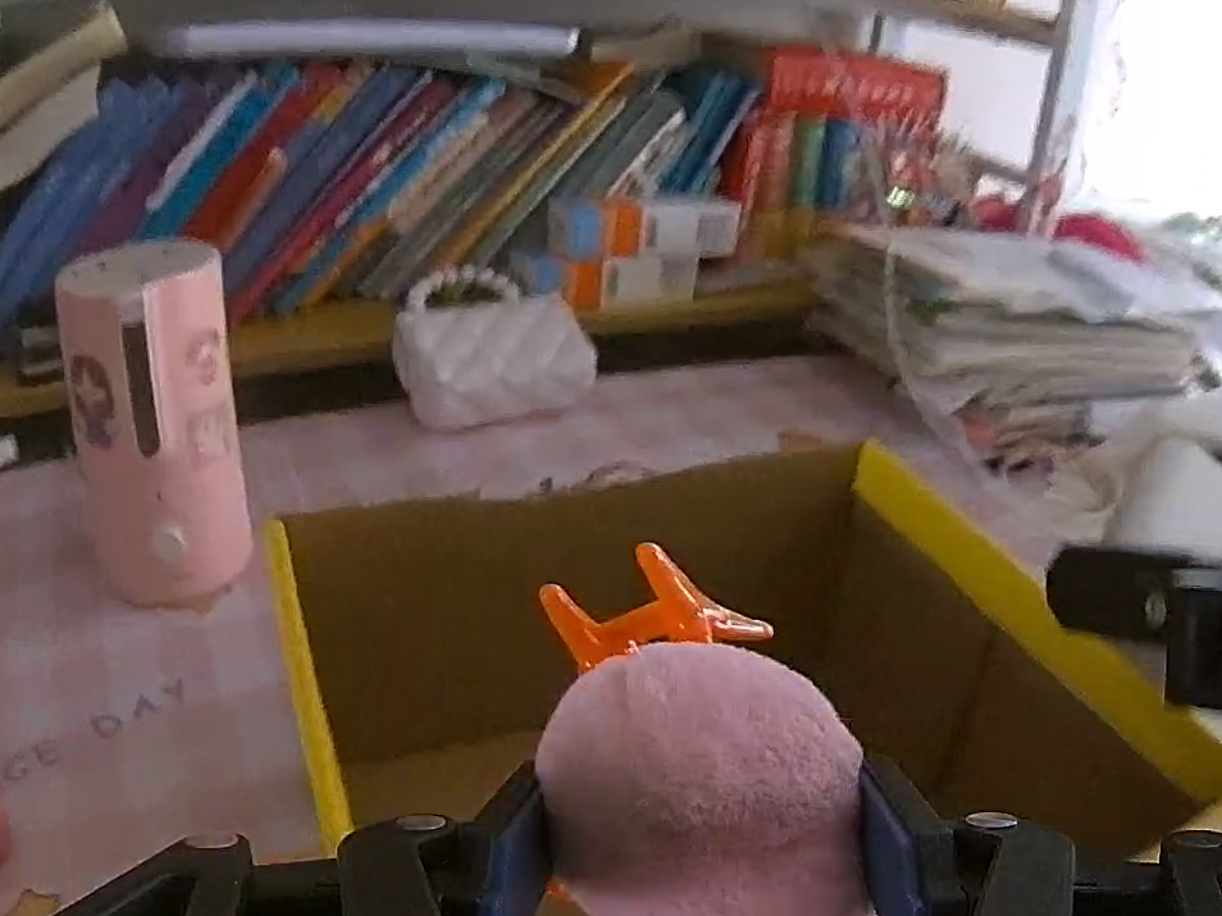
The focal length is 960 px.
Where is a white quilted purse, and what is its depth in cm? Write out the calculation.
Pixel: (493, 364)
Edge pixels: (392, 359), (582, 326)
Span in the image = sqrt((582 - 392)^2 + (359 - 326)^2) = 193 px
Actual span ≈ 13.0 cm
Distance from the camera = focal length * actual span / span in the image = 960 * 13.0 / 193 = 64.7 cm
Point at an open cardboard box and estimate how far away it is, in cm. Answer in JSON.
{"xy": [404, 639], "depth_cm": 33.5}
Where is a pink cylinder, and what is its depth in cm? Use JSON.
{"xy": [154, 422], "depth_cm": 36.6}
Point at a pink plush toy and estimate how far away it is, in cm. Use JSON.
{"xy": [711, 819], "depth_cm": 11.7}
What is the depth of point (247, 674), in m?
0.389
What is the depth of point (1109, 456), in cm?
67.2
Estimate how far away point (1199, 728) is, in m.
0.256
